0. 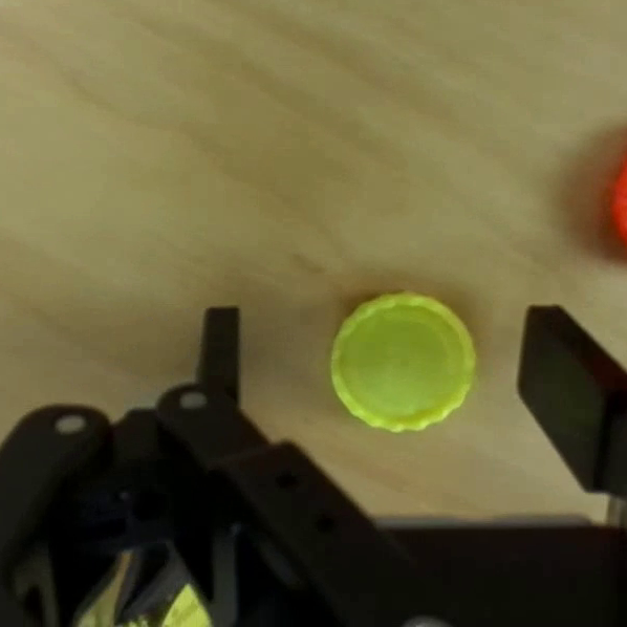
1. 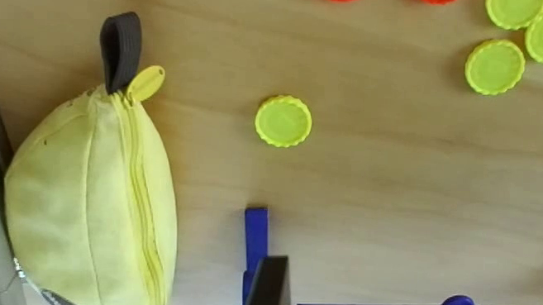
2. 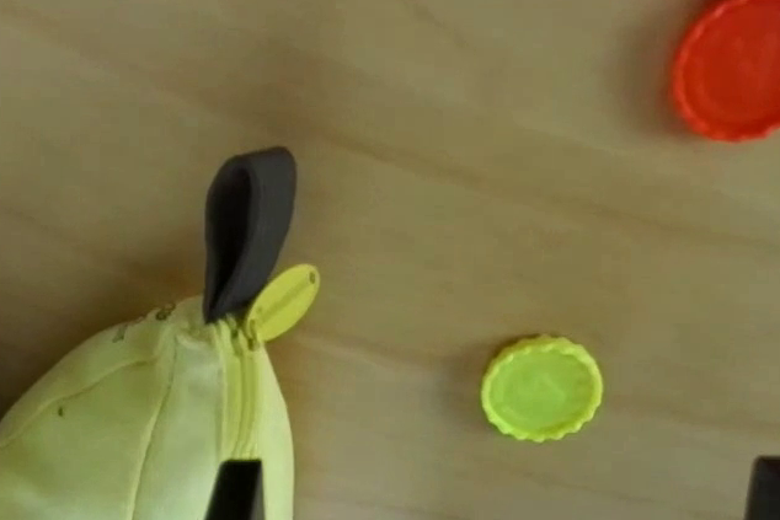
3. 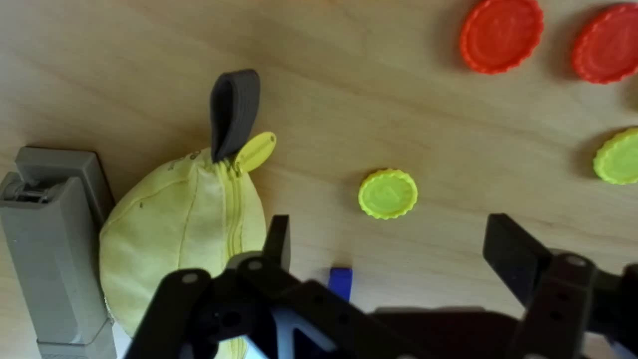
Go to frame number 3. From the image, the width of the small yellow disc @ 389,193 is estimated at 3.2cm.
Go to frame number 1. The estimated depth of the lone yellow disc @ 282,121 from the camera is 34.9cm.
